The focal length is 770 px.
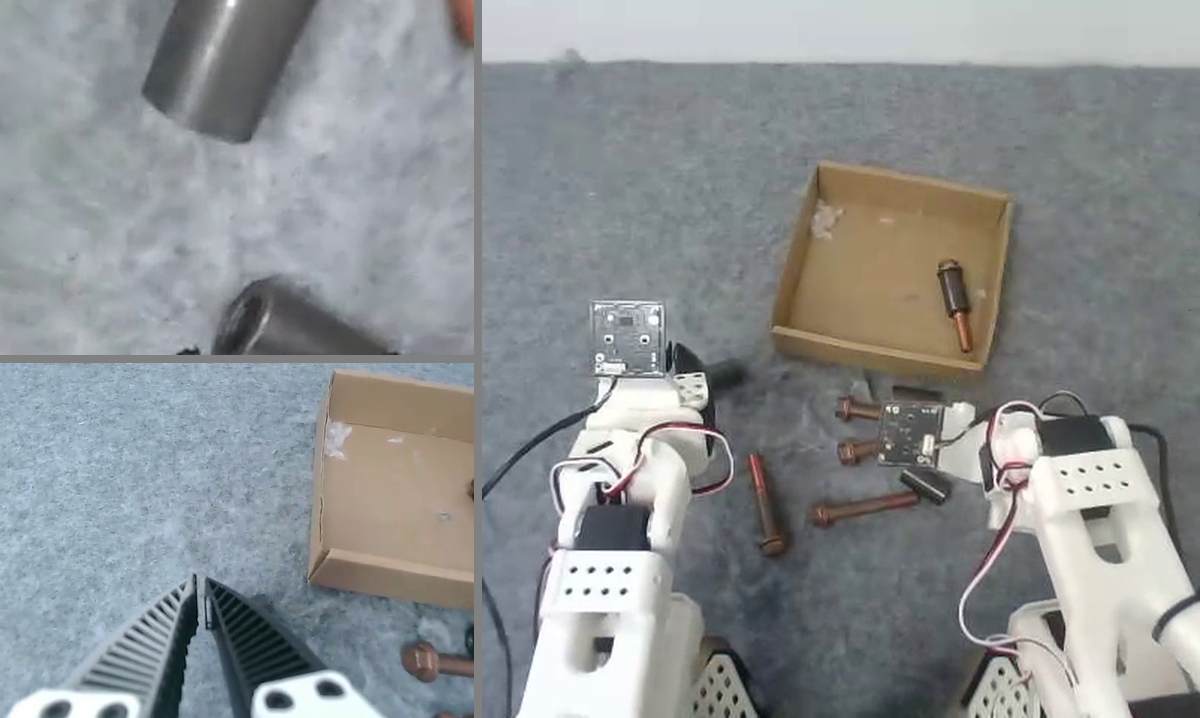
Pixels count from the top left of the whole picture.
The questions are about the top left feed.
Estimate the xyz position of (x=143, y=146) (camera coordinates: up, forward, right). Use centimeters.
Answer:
(0.5, 12.6, -1.5)

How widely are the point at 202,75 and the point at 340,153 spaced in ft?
0.112

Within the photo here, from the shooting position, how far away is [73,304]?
13.3cm

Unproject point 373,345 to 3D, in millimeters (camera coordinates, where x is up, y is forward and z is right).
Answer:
(-30, 135, 24)

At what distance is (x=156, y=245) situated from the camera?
0.433 feet

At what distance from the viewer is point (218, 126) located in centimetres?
11.0

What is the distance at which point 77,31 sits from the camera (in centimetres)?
11.9

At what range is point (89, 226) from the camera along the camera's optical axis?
129 mm

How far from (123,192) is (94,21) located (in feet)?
0.091

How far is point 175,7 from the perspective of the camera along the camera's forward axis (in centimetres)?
11.1

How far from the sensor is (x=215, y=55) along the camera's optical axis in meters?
0.107

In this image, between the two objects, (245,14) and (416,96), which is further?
(416,96)

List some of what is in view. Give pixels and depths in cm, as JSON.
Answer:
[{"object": "short sleeve", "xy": [294, 350], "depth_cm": 12.5}]

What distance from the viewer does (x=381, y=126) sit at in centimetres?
13.1

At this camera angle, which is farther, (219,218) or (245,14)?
(219,218)

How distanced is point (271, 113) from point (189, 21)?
2.5 cm
